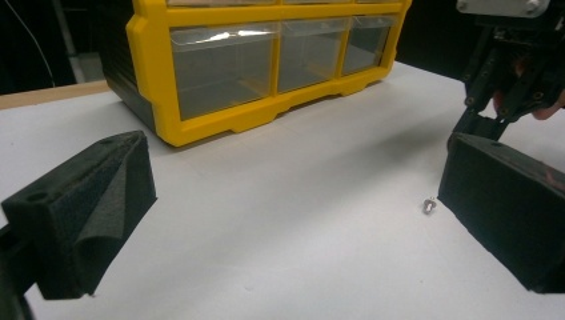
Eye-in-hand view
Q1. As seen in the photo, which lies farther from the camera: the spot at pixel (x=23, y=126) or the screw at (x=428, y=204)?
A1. the spot at pixel (x=23, y=126)

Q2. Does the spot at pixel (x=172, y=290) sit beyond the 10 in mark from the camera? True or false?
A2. false

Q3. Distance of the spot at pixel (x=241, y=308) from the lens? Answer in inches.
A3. approx. 6.3 in

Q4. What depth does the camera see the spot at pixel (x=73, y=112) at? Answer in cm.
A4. approx. 32.1 cm

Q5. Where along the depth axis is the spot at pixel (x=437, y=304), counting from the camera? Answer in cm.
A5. approx. 17.1 cm

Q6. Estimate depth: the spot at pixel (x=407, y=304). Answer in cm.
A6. approx. 17.0 cm

